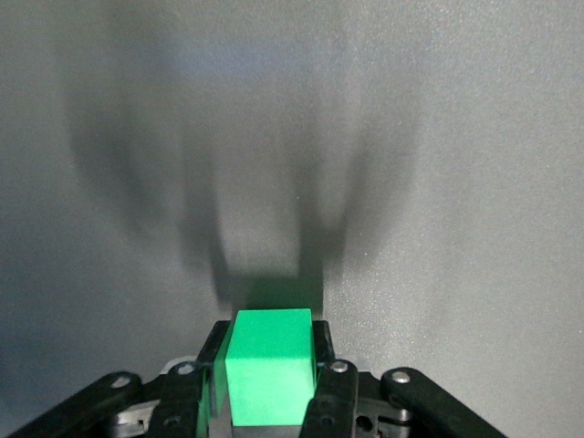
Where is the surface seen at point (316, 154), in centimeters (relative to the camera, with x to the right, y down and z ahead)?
(0.8, -2.7, 13.9)

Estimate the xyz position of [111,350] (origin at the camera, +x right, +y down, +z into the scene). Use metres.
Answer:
(-0.096, 0.067, 0.183)

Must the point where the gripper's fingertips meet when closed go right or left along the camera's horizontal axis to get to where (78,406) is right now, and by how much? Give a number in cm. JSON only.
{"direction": "left", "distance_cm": 5.0}

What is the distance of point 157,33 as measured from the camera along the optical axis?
128 millimetres

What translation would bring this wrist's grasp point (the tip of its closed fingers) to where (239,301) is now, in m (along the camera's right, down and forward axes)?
(-0.016, -0.025, 0.002)

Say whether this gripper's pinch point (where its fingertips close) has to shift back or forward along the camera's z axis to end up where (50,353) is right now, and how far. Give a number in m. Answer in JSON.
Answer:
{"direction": "forward", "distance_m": 0.022}

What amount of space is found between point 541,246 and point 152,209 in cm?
16.4

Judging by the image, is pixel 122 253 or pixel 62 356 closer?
pixel 122 253

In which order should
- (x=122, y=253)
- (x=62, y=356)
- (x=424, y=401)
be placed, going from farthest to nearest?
(x=62, y=356) → (x=122, y=253) → (x=424, y=401)

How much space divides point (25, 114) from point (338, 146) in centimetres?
12.8

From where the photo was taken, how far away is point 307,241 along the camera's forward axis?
0.153 meters

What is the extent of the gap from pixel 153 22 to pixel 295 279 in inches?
4.56

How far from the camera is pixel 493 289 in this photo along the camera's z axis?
153mm

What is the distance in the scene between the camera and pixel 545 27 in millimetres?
118

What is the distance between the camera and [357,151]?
0.451ft

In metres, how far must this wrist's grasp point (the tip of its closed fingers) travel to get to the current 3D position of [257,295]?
0.029

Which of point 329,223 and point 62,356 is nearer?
point 329,223

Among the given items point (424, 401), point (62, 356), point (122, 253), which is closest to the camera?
point (424, 401)

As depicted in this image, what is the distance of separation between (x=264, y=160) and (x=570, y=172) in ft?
0.386

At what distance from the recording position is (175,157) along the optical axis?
144mm

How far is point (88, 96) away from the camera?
138mm

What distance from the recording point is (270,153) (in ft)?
0.461

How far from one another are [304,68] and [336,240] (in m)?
0.069

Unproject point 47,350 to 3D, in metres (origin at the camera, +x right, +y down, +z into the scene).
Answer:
(-0.131, 0.068, 0.186)

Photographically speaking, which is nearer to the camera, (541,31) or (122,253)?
(541,31)

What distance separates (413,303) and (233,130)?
0.108 meters

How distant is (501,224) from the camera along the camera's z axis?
0.469 ft
